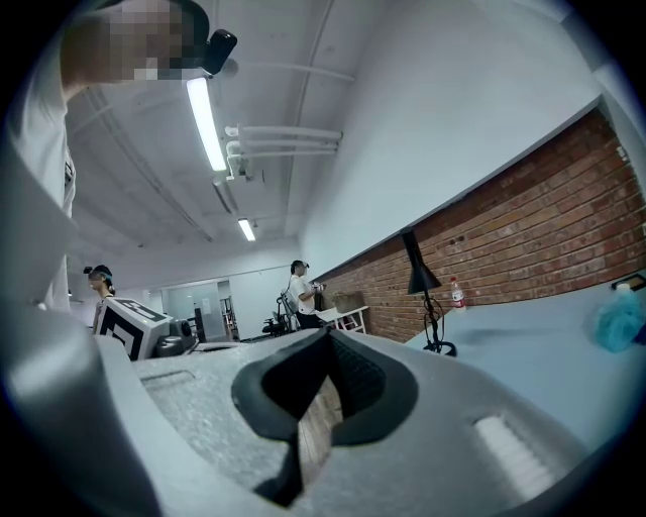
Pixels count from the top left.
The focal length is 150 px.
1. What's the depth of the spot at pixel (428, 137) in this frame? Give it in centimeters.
around 69 centimetres
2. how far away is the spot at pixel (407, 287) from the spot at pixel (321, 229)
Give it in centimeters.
around 183 centimetres
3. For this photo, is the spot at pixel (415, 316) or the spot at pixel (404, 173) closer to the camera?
the spot at pixel (404, 173)
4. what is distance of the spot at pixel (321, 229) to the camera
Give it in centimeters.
around 273 centimetres
